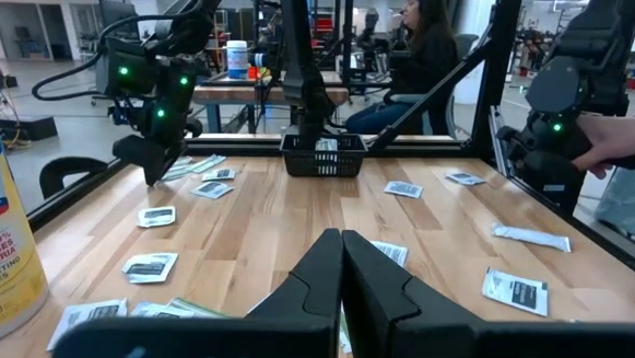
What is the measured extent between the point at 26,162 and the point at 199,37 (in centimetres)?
263.0

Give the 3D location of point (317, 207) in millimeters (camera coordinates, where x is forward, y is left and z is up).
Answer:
(533, 0, -43)

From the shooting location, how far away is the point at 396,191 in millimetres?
596

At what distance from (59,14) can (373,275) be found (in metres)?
5.81

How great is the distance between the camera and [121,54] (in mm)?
467

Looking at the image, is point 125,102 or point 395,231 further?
point 125,102

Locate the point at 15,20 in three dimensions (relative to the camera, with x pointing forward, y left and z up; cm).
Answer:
(430.8, 369.5, 194.1)

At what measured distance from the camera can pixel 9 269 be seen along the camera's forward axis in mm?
288

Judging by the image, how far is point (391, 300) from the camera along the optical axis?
0.211 ft

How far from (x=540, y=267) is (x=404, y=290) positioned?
0.42 m

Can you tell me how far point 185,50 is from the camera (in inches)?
20.09

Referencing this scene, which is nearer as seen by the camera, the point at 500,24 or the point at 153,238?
the point at 153,238

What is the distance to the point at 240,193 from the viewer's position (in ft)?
1.89

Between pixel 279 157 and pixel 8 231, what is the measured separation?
0.50 metres

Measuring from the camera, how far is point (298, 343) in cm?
3.4

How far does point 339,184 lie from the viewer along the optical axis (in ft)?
2.02

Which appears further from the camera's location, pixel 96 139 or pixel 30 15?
pixel 30 15

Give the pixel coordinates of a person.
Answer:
(420, 44)
